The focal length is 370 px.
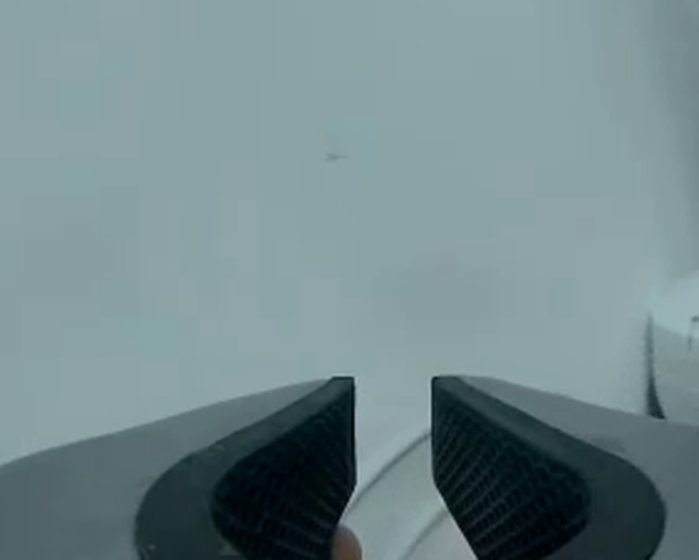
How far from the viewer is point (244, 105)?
396 mm

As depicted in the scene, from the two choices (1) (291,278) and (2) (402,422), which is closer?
(1) (291,278)

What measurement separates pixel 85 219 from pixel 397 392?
413 millimetres

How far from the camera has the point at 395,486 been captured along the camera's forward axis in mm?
235

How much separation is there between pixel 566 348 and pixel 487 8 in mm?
660

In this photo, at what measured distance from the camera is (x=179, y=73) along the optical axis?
0.364 meters

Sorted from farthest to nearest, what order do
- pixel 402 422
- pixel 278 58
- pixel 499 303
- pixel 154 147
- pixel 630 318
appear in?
pixel 630 318, pixel 499 303, pixel 402 422, pixel 278 58, pixel 154 147

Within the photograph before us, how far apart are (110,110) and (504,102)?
59.1 cm

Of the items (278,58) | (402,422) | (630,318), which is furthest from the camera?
(630,318)

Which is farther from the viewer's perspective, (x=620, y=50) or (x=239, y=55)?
(x=620, y=50)

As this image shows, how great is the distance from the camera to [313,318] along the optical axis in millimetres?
443

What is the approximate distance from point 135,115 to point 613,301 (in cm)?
89.6

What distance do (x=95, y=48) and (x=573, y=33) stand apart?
0.953 metres

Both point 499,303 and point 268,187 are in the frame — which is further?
point 499,303

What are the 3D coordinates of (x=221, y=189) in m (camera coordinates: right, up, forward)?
(-0.141, 0.095, 0.394)

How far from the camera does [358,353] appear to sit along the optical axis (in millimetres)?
465

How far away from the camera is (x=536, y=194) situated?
59.6 cm

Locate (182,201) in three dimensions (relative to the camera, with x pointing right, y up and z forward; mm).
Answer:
(-179, 77, 378)

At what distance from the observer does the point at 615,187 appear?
0.712 meters

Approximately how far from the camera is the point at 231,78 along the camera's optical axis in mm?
388

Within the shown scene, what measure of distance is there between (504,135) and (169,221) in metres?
0.522

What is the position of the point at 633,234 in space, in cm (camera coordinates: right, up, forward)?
(66.5, 8.1, 74.0)

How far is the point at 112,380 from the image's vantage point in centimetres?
35.8
